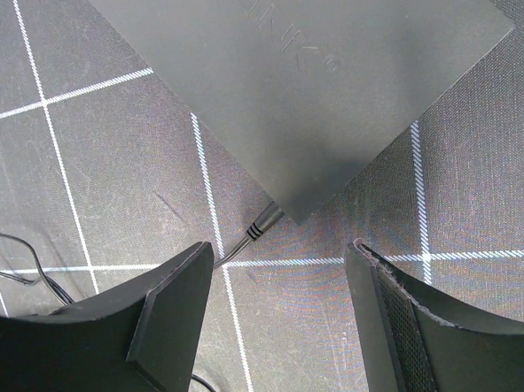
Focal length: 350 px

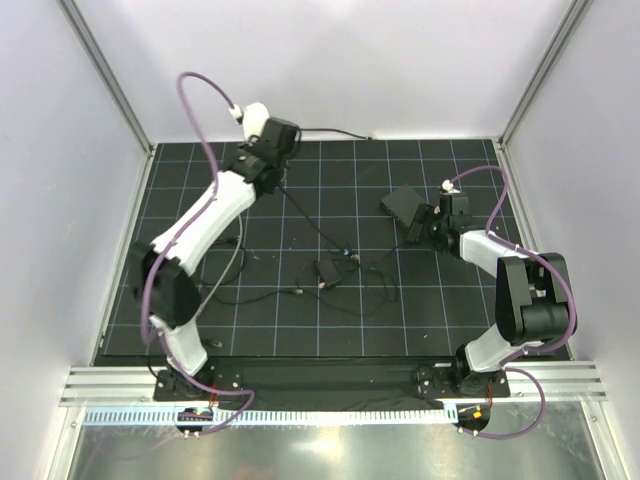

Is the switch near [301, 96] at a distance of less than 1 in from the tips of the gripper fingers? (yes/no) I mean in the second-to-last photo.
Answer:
No.
